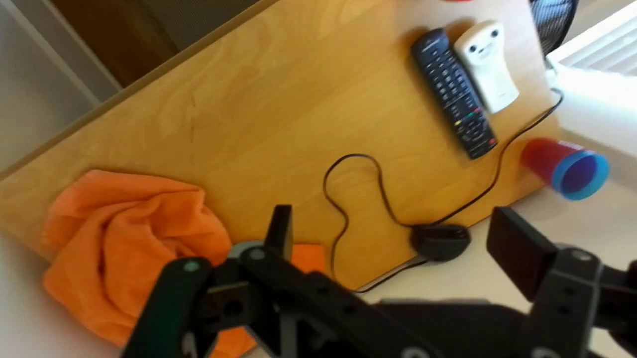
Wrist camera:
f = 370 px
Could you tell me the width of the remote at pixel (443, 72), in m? approx. 0.049 meters
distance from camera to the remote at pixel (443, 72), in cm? approx. 49.9 centimeters
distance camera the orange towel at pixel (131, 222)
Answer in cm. approx. 49.7 centimeters
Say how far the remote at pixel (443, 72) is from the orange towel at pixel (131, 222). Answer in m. approx. 0.471 meters
